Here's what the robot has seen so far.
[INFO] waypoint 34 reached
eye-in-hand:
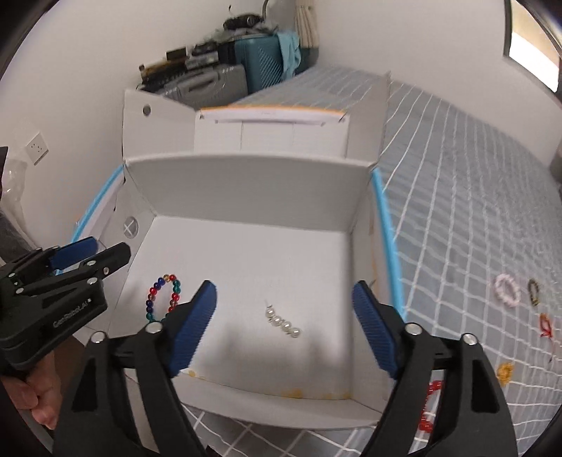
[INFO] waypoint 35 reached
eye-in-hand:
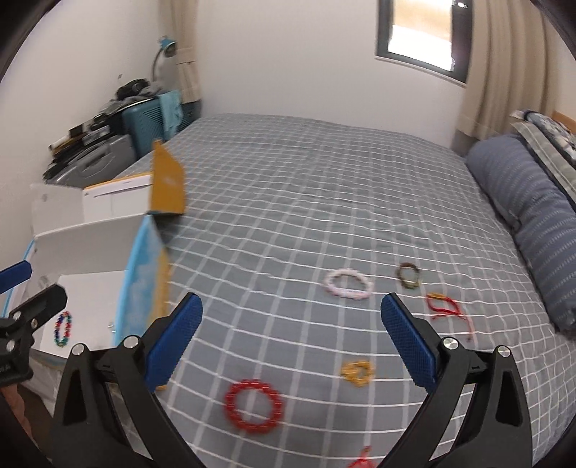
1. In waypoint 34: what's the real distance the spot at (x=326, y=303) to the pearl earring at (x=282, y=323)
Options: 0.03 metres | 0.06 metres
0.06 metres
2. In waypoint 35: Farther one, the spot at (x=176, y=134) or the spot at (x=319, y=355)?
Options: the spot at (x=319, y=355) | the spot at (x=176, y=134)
the spot at (x=176, y=134)
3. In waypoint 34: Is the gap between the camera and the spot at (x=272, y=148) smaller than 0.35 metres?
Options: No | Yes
No
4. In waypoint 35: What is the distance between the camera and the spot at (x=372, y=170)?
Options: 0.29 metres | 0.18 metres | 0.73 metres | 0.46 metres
0.73 metres
